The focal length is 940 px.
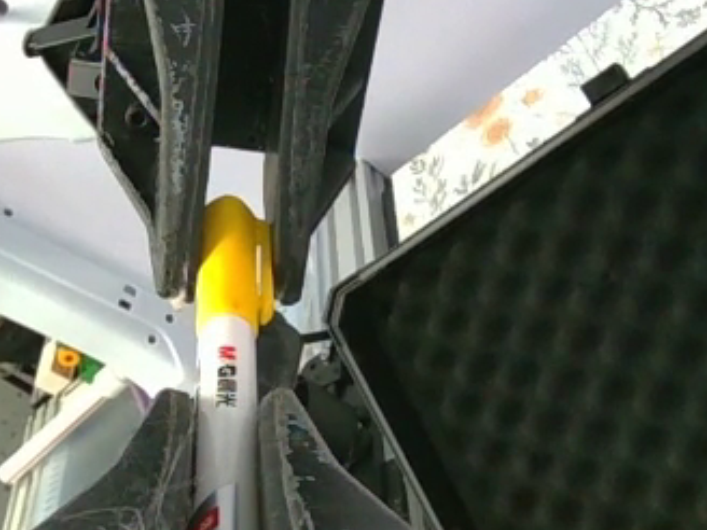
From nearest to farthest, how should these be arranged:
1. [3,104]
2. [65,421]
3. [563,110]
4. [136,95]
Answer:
[136,95]
[3,104]
[563,110]
[65,421]

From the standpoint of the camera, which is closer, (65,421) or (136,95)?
(136,95)

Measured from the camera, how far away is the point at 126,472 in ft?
0.335

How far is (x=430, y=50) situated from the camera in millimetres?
816

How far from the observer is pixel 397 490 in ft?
2.036

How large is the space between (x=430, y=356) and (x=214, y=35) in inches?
10.89

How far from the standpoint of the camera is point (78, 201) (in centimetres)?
89.1

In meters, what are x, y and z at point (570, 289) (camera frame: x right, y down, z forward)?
(0.091, 0.011, 0.413)

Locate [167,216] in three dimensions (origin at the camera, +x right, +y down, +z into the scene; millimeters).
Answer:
(-37, -10, 181)

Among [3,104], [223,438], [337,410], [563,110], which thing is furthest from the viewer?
[563,110]

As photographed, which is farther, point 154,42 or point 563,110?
point 563,110

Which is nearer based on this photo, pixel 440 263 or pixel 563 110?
pixel 440 263

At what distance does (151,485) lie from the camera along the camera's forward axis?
99 millimetres

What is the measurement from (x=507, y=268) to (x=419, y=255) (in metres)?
0.040

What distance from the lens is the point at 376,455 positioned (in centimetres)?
65.0

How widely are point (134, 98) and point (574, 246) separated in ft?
0.787

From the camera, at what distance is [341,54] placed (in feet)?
0.657

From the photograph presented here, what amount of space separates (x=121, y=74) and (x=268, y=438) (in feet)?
0.423

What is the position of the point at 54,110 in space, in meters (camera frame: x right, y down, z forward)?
(-0.125, -0.064, 0.379)

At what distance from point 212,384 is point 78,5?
252mm

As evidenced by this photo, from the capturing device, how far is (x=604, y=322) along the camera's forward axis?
40.9 centimetres

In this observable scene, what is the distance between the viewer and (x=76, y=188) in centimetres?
88.1

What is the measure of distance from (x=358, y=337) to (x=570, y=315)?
9.8cm
